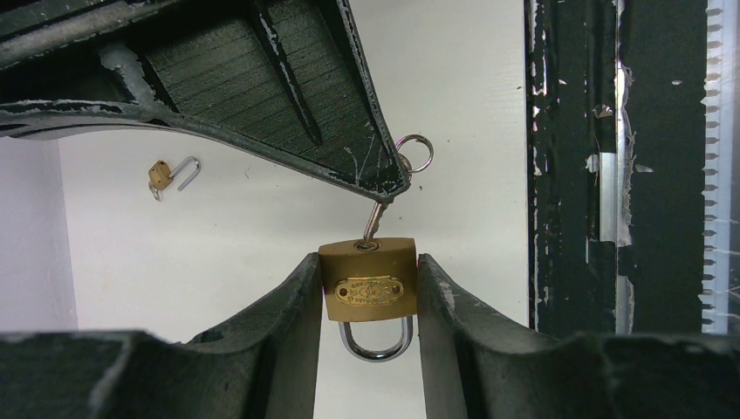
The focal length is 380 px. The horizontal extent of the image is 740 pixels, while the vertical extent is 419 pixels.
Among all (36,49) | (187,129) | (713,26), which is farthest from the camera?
(713,26)

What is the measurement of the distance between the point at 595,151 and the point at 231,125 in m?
0.282

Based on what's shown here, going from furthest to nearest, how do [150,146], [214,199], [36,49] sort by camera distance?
[150,146]
[214,199]
[36,49]

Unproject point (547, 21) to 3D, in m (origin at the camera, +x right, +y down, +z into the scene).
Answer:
(0.137, -0.151, 0.299)

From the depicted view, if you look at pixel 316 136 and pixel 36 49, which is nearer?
pixel 36 49

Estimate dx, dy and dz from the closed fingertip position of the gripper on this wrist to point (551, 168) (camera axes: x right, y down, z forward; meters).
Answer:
(0.145, -0.053, 0.159)

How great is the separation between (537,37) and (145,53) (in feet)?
0.978

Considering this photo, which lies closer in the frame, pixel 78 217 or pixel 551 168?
pixel 551 168

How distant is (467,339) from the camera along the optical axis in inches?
2.71

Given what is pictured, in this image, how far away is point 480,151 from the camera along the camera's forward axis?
0.331 meters

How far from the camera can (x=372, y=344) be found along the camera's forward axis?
39.3 centimetres

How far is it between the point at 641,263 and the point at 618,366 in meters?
0.312

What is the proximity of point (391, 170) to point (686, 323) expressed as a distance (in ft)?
0.935

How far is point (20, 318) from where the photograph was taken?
58.0 centimetres

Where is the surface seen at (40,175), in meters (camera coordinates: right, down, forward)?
(-0.543, -0.056, 0.604)

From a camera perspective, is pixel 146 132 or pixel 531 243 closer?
pixel 531 243

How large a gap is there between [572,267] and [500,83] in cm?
16.5

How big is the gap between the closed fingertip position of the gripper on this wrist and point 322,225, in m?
0.262

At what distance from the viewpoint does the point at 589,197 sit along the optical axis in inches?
11.71

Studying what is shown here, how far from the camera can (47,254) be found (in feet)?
2.008

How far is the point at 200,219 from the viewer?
48.2cm

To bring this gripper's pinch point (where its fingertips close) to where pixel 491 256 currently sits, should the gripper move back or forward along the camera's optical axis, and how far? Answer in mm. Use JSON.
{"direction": "forward", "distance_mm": 186}

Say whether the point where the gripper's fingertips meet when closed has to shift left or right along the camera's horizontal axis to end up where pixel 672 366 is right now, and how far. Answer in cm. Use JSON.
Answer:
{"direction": "right", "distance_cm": 2.7}

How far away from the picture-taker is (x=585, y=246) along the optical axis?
0.990 ft

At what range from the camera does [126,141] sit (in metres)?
0.529

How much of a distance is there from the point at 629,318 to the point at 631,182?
10.5cm

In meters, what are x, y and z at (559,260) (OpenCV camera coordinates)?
(0.152, 0.041, 0.311)
